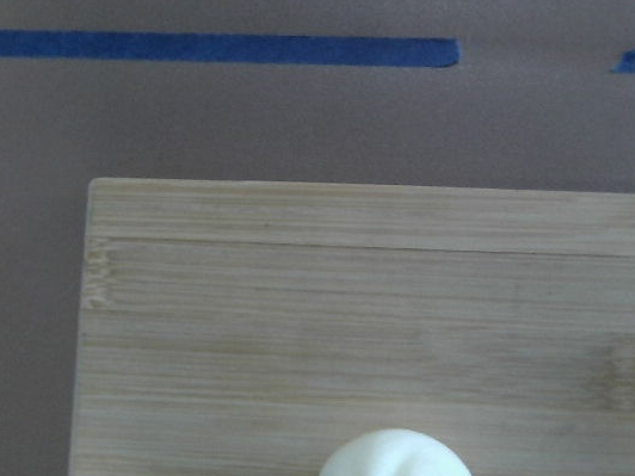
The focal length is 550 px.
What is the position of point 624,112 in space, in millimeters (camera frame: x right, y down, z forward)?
(103, -42, 184)

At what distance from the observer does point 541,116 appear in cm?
18.6

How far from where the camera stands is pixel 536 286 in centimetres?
16.6

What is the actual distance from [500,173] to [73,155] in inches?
5.80

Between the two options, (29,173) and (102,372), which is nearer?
(102,372)

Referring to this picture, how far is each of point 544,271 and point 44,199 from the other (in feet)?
0.55

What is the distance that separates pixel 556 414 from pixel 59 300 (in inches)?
6.52

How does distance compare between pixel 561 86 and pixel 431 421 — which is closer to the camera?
pixel 431 421

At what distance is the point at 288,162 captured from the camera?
190mm

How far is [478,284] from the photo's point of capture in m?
0.17

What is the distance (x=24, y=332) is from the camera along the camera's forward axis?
191 mm

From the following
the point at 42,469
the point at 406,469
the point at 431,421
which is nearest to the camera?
the point at 406,469

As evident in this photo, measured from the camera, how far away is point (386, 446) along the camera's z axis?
150 millimetres

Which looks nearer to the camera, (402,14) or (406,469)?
(406,469)

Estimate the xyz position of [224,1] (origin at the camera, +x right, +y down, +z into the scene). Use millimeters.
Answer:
(-32, -83, 197)

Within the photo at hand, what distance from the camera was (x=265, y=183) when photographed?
175 mm

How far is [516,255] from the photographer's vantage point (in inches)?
6.61

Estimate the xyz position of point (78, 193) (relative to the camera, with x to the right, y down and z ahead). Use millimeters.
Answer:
(-83, -15, 194)

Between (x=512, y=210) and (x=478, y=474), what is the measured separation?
8.0cm

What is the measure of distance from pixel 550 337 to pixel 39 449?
0.17m

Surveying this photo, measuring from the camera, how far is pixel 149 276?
174 mm

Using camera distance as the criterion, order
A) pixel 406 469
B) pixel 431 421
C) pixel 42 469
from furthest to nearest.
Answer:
pixel 42 469
pixel 431 421
pixel 406 469

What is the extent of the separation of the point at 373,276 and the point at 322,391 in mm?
39
